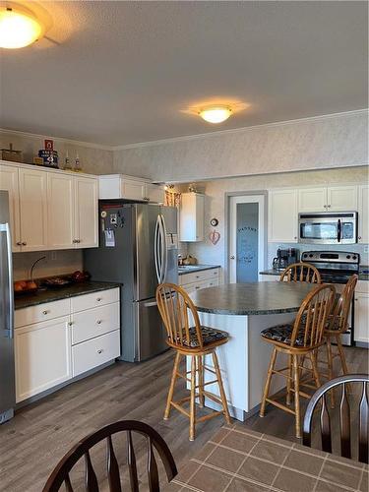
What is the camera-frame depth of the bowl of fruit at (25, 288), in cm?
350.0
